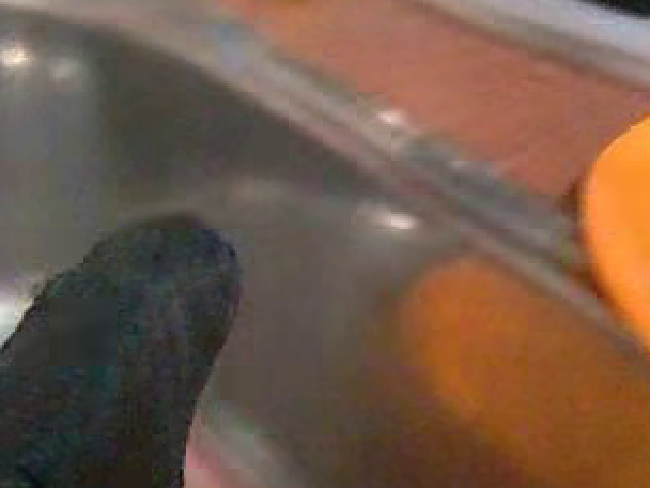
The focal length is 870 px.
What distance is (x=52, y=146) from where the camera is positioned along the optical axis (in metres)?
0.334

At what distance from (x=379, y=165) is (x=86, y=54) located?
12.5cm

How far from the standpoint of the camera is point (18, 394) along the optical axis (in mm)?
69

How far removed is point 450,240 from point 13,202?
18.7cm

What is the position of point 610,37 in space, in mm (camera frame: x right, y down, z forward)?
(118, -85, 347)

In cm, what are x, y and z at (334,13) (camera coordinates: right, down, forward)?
(0.4, -9.8, 36.9)

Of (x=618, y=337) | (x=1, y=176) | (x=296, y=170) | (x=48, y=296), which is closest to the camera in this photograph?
(x=48, y=296)

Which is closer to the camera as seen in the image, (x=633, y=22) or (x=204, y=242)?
(x=204, y=242)

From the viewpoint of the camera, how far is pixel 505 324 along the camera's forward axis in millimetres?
234

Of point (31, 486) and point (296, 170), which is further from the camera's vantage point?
point (296, 170)

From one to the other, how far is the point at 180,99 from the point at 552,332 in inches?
6.11

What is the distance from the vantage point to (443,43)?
365 millimetres

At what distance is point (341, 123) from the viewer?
10.99 inches

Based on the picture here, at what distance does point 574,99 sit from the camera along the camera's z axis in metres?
0.340

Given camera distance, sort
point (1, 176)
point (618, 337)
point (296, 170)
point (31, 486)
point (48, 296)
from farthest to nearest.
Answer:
1. point (1, 176)
2. point (296, 170)
3. point (618, 337)
4. point (48, 296)
5. point (31, 486)

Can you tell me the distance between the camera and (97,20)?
1.030ft

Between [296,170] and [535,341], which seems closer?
[535,341]

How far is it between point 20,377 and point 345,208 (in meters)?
0.201

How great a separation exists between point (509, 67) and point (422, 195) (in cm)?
13.2

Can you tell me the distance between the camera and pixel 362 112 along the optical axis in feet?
0.948

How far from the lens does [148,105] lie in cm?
31.3

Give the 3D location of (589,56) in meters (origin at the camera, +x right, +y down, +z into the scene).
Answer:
(0.113, -0.080, 0.362)

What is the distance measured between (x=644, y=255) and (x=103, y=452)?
162mm
